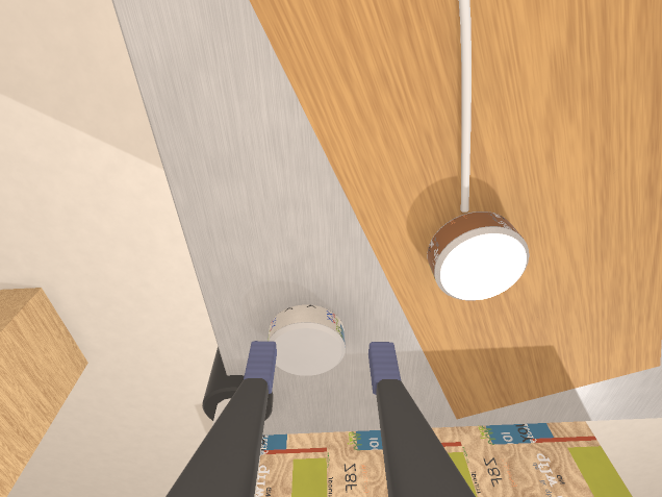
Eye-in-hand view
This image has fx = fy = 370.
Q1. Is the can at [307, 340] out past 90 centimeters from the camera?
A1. No.

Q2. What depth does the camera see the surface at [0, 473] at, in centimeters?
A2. 132 centimeters.

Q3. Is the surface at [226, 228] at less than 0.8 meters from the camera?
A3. Yes.

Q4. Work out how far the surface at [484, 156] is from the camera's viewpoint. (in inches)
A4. 13 inches.

